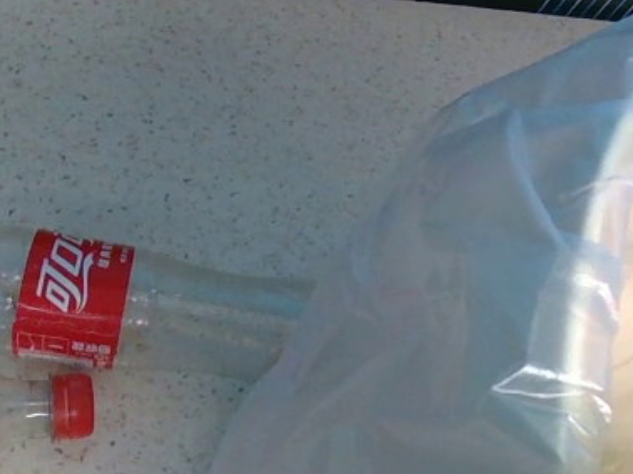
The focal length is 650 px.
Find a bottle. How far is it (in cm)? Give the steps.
Position in the image: (24, 292)
Endpoints: (52, 359), (71, 237)
Apparent size = √((71 - 52)² + (359 - 237)²) = 123 px
Real size ≈ 5.8 cm
Depth = focal length × real size / apparent size = 650 × 5.8 / 123 = 30.7 cm
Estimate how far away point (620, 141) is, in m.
0.11
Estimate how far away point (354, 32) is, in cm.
50.6
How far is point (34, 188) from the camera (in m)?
0.37
